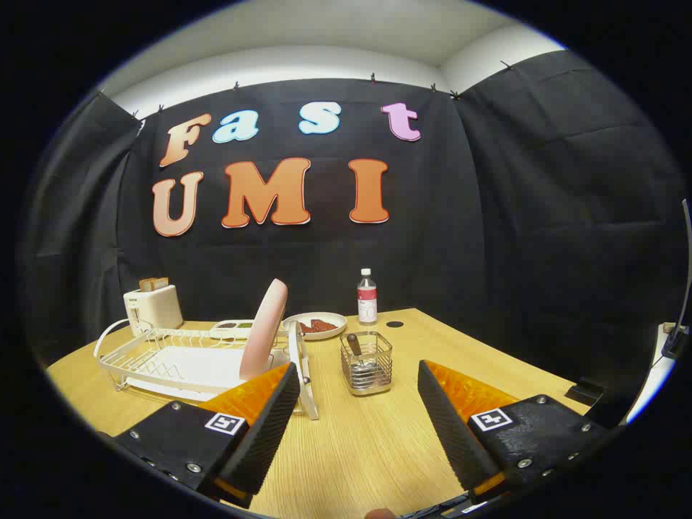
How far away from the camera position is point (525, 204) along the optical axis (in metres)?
0.687

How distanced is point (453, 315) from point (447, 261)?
26.2 centimetres

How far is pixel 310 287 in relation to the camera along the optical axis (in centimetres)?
85.4

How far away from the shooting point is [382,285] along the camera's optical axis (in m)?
0.884

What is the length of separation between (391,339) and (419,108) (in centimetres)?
115.9

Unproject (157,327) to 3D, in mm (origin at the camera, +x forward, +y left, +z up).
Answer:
(485, 541, -212)

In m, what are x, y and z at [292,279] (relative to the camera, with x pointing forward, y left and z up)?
(0.846, 0.197, -0.082)

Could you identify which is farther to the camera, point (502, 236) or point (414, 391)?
point (502, 236)

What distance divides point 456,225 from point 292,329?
32.17 inches

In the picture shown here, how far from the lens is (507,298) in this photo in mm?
789

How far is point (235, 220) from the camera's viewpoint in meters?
0.814

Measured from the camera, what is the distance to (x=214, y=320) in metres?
0.815

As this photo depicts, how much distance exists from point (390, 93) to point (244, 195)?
2.949 ft

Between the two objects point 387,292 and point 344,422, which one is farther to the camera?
point 387,292

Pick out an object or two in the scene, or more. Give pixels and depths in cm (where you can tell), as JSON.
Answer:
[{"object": "small flat tray", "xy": [233, 328], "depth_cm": 62.5}, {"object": "small wire basket", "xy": [366, 371]}, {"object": "white wire dish rack", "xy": [176, 357]}, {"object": "clear plastic bottle", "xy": [366, 296]}, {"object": "table", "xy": [356, 447]}, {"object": "shallow dish", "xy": [317, 326], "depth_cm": 64.7}]

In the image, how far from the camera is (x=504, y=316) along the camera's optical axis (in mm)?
797

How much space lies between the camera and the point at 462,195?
2.909 feet

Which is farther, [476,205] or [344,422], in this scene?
[476,205]
